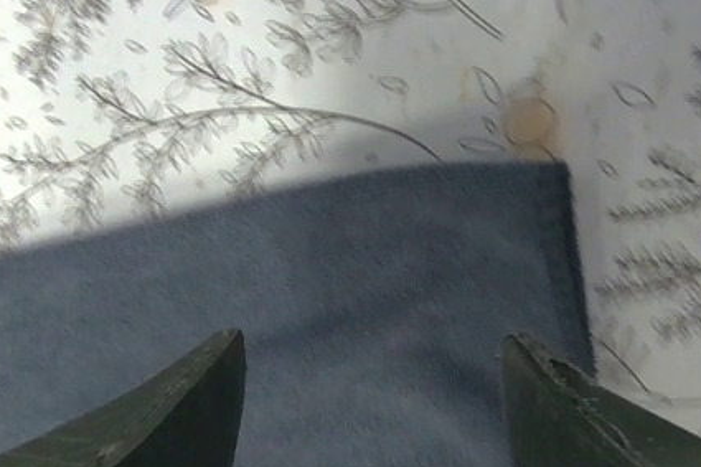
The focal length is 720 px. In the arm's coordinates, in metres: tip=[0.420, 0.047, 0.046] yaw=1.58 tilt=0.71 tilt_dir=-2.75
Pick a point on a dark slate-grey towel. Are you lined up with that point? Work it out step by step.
Dark slate-grey towel: at (375, 274)
Where the gripper would land if lowered vertically: (423, 287)
Gap right in the image ≈ -0.013 m
Gap up in the image ≈ 0.003 m
Image right, in the arm's axes = (cos(yaw), sin(yaw)) = (cos(1.58), sin(1.58)) = (-0.009, 1.000)
Image up, in the arm's axes = (-sin(yaw), cos(yaw)) = (-1.000, -0.009)
Move = gap right × image right + gap up × image up = -0.013 × (-0.009, 1.000) + 0.003 × (-1.000, -0.009) = (-0.003, -0.013) m
Goal = tip + move = (0.420, 0.047) + (-0.003, -0.013) = (0.417, 0.034) m
Length of the move = √((-0.003)² + (-0.013)²) = 0.013 m
Lined up (within 0.02 m)? 0.013 < 0.02, so yes
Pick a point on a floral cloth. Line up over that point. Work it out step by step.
Floral cloth: at (15, 51)
Where the gripper would land if lowered vertically: (423, 287)
Gap right in the image ≈ -0.128 m
Gap up in the image ≈ 0.063 m
Image right, in the arm's axes = (cos(yaw), sin(yaw)) = (cos(1.58), sin(1.58)) = (-0.009, 1.000)
Image up, in the arm's axes = (-sin(yaw), cos(yaw)) = (-1.000, -0.009)
Move = gap right × image right + gap up × image up = -0.128 × (-0.009, 1.000) + 0.063 × (-1.000, -0.009) = (-0.062, -0.129) m
Goal = tip + move = (0.420, 0.047) + (-0.062, -0.129) = (0.358, -0.082) m
Length of the move = √((-0.062)² + (-0.129)²) = 0.143 m
Lined up before moving (within 0.02 m)? 0.143 ≥ 0.02, so no
